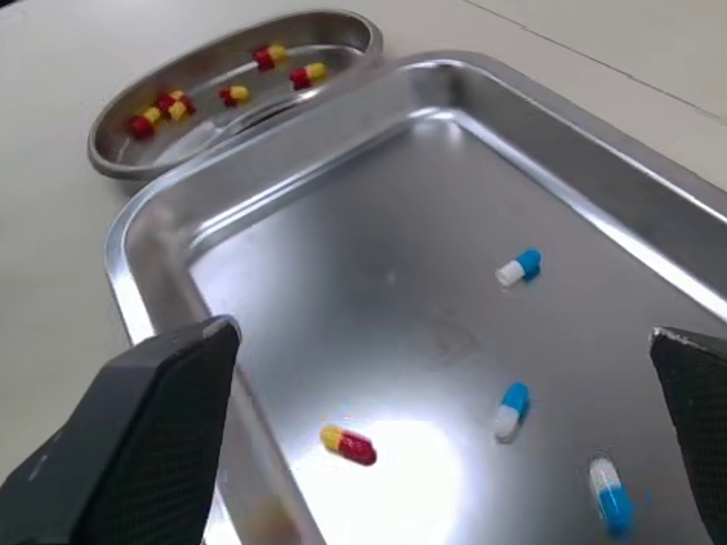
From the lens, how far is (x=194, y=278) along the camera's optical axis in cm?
28.1

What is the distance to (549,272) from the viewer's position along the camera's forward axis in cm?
24.0

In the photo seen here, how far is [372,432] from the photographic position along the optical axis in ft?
0.681

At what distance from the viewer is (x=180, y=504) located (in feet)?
0.240

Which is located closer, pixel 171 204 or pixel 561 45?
pixel 171 204

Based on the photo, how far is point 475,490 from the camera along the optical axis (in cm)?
18.6

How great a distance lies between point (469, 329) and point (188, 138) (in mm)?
219

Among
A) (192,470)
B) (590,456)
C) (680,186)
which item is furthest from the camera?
(680,186)

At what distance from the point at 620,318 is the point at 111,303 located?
0.221 meters

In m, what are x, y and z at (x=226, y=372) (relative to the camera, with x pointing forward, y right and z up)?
(0.093, -0.021, -0.016)

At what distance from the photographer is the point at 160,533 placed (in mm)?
68

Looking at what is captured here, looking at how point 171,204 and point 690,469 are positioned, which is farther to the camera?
point 171,204

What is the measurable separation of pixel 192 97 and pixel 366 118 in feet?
0.448

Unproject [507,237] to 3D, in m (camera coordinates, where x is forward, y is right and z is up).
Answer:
(0.258, 0.063, 0.015)

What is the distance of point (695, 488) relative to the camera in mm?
85

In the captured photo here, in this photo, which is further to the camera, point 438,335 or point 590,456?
point 438,335

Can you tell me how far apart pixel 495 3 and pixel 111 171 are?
25.5 centimetres

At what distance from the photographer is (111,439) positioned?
62 millimetres

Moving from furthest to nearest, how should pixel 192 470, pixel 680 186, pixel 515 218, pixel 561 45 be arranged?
pixel 561 45 > pixel 515 218 > pixel 680 186 > pixel 192 470

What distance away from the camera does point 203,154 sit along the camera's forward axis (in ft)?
1.001

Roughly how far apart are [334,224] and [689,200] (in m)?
0.153

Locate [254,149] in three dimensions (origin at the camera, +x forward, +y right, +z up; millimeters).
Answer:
(305, -54, 61)

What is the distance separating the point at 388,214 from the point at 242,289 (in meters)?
0.076
